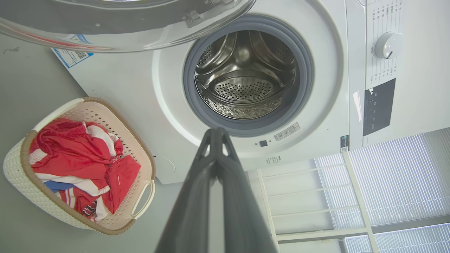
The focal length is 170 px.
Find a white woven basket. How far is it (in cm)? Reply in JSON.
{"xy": [88, 109], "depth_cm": 43.4}
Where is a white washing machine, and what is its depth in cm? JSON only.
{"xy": [327, 72], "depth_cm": 42.3}
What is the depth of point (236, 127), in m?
0.562
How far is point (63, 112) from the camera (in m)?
0.316
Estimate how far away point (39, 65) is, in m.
0.440
